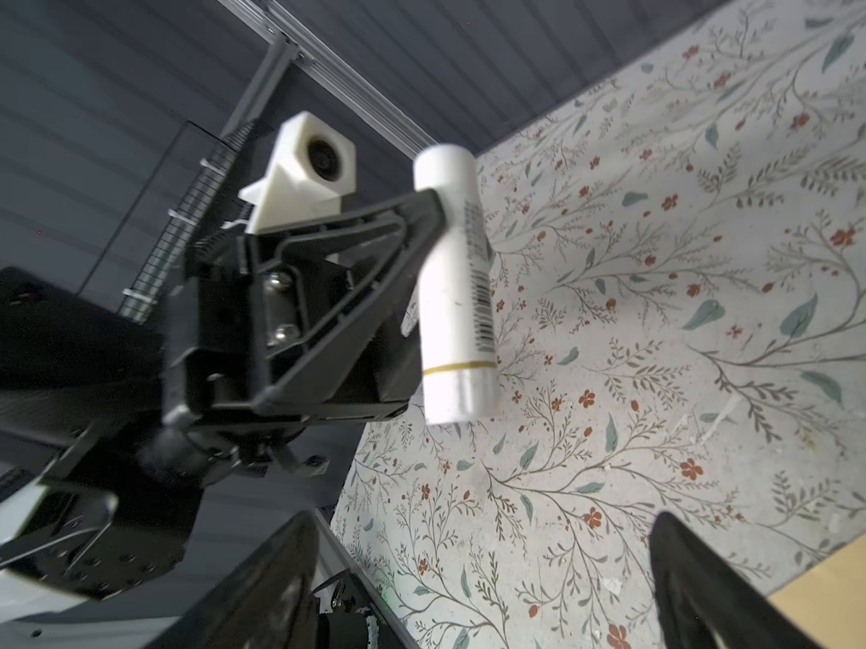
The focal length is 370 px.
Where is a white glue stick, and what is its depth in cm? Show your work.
Position in the image: (456, 296)
Edges: (447, 144), (462, 422)
Size in pixels = sqrt((462 - 447)^2 + (422 - 144)^2) = 278 px
Actual size: about 8.9 cm
Depth = focal length * actual size / size in pixels = 370 * 8.9 / 278 = 11.8 cm
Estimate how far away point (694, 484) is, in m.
0.260
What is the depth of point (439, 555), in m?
0.417
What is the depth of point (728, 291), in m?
0.294
